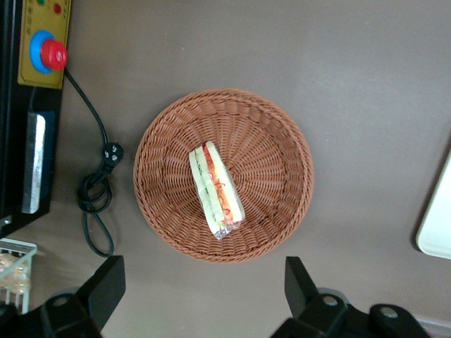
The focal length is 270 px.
- Is the basket more than 20 cm wide, edge to edge?
- yep
- Of the two, the sandwich and the tray, which one is farther back?
- the tray
